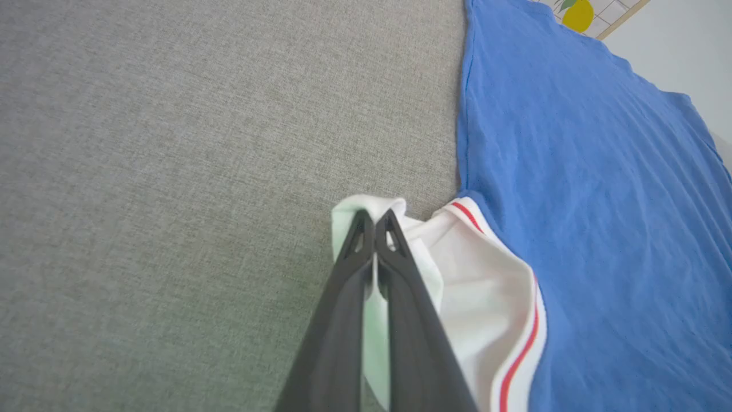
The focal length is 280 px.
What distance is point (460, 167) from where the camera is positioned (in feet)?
0.579

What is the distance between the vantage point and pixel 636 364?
0.553 feet

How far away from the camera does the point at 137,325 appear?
0.112 m

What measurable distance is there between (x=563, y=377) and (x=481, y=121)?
0.160 m

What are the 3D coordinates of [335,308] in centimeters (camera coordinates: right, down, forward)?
(-0.7, 2.7, 6.6)

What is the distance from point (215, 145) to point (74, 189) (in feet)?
0.207

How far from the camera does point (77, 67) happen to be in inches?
5.48

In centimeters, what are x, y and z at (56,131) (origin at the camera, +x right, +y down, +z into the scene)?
(-14.8, -3.0, 12.7)

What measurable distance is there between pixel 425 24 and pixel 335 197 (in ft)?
0.547

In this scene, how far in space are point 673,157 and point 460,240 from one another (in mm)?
290

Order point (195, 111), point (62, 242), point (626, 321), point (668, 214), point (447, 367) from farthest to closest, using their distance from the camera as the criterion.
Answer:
point (668, 214) > point (626, 321) > point (195, 111) > point (62, 242) > point (447, 367)

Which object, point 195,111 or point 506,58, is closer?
point 195,111

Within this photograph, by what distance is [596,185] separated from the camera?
211 millimetres

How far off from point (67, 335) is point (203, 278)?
5.5cm

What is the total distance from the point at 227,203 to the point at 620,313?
25.3 cm

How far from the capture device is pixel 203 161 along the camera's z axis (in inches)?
5.43

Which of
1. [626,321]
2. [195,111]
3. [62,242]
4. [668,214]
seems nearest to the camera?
[62,242]

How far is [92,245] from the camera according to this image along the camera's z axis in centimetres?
11.6

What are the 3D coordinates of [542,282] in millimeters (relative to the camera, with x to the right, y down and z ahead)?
(106, 52, 163)

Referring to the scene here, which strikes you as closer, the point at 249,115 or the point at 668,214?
the point at 249,115

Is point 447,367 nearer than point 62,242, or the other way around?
point 447,367

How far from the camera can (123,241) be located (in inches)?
4.69

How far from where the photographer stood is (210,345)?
0.384 feet
